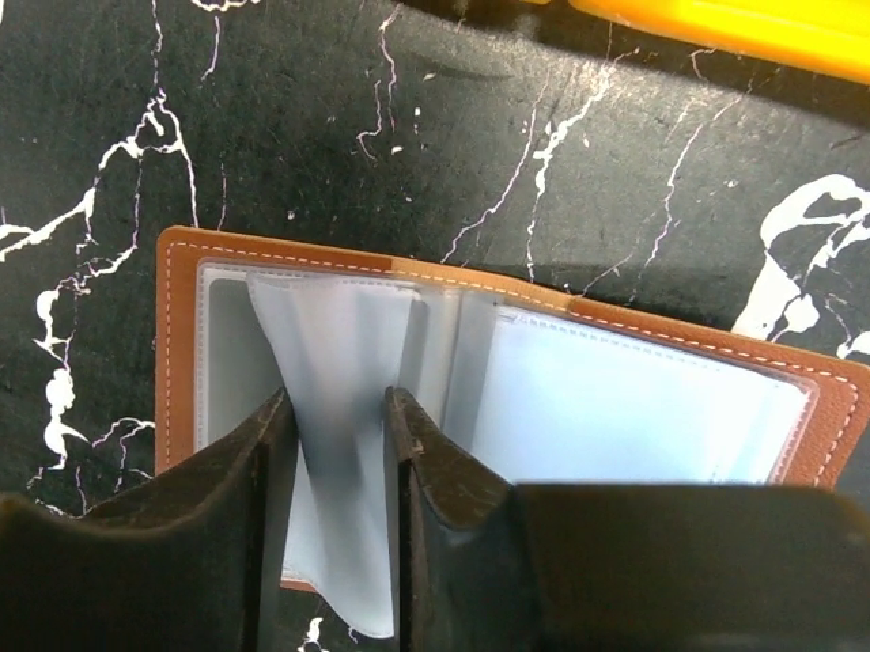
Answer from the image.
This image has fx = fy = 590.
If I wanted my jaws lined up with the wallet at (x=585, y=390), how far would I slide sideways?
right: 0.061 m
